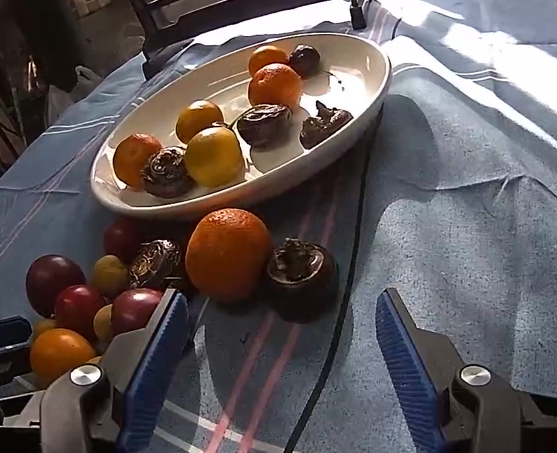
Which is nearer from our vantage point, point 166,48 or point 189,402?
point 189,402

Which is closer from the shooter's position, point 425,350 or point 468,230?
point 425,350

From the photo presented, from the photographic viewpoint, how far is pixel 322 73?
0.347 metres

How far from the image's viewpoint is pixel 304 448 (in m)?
0.134

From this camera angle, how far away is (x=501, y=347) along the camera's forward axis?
135mm

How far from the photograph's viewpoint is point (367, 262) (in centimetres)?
18.8

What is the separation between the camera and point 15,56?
4.750 ft

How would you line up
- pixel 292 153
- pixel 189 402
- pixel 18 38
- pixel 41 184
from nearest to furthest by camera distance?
pixel 189 402
pixel 292 153
pixel 41 184
pixel 18 38

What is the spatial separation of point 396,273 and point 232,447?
10.1cm

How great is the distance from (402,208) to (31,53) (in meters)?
1.782

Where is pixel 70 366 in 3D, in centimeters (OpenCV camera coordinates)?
(-10.3, 7.1, 17.3)

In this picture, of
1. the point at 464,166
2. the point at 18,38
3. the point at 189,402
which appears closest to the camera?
the point at 189,402

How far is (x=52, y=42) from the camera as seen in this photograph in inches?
55.46

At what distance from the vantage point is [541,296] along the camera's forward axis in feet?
0.466

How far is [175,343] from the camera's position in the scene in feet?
0.361

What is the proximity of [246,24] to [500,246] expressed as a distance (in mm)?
589

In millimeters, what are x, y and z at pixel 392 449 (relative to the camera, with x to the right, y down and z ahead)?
(38, 76, 117)

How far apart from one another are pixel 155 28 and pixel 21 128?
4.971 ft

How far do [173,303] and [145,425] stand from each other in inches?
1.64

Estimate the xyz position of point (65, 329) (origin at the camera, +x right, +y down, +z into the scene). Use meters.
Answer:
(-0.114, 0.057, 0.190)

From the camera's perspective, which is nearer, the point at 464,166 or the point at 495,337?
the point at 495,337

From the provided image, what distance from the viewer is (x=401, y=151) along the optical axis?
0.243 m

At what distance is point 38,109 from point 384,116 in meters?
1.835
